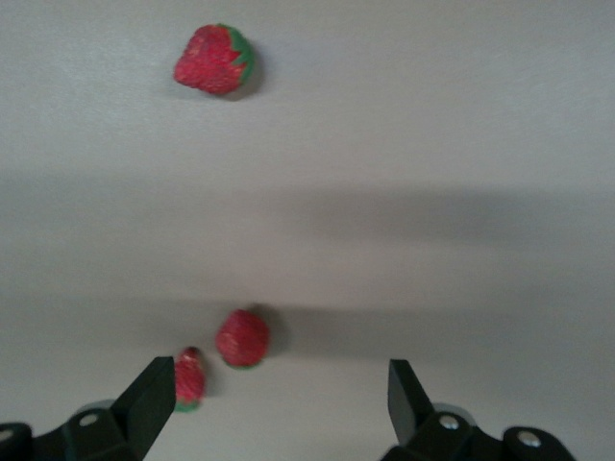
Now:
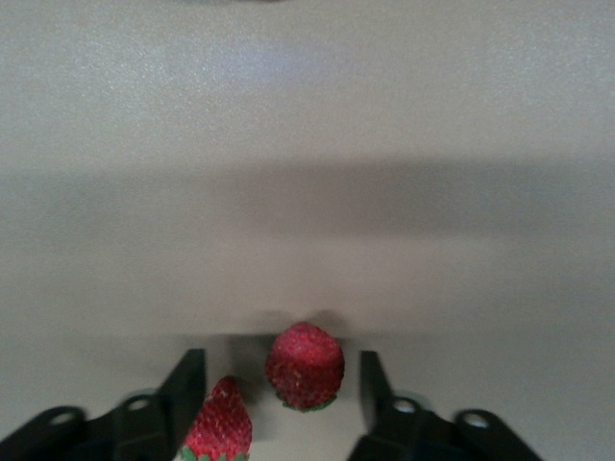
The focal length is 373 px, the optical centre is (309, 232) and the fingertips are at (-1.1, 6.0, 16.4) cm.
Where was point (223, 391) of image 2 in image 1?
[187, 356]
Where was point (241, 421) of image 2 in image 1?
[198, 377]
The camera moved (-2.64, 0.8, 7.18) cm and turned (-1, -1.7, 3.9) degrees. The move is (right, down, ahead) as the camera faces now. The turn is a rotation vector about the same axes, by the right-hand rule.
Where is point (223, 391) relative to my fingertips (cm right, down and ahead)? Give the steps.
Same point in image 1: (187, 356)
Lens distortion: small
Corrected for the turn = (187, 356) rotated by (1, 1.7, -3.9) degrees = (208, 355)
Parallax in y = 355 - 391 = -36 px
Pixels from centre = 355 - 232 = 123 px
Depth = (focal length · move down - pixels from centre · move ahead) / parallax = (373 · 0.8 - 123 · 7.18) / (-36) = (298.4 - 883.14) / (-36) = -584.74 / (-36) = 16.2 cm
Right of the camera = (x - centre x) · depth / focal length = (223 - 309) · 16.2 / 373 = -3.7 cm
Down from the camera = (y - centre y) · depth / focal length = (391 - 232) · 16.2 / 373 = 6.9 cm
From the fingertips = (right, down, depth) - fingertips = (-3.7, 6.9, 16.2) - (-1.1, 6.0, 16.4) = (-2.6, 0.9, -0.2) cm
Between the fingers? maybe
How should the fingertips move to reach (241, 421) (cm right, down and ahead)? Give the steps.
Same point in image 1: (198, 377)
Lens distortion: small
Corrected for the turn = (198, 377) rotated by (1, 1.7, -3.9) degrees = (220, 375)
Parallax in y = 375 - 421 = -46 px
Pixels from centre = 375 - 232 = 143 px
Depth = (focal length · move down - pixels from centre · move ahead) / parallax = (373 · 0.8 - 143 · 7.18) / (-46) = (298.4 - 1026.74) / (-46) = -728.34 / (-46) = 15.8 cm
Right of the camera = (x - centre x) · depth / focal length = (241 - 309) · 15.8 / 373 = -2.9 cm
Down from the camera = (y - centre y) · depth / focal length = (421 - 232) · 15.8 / 373 = 8.0 cm
From the fingertips = (right, down, depth) - fingertips = (-2.9, 8.0, 15.8) - (-1.1, 6.0, 16.4) = (-1.8, 2.0, -0.6) cm
Between the fingers? no
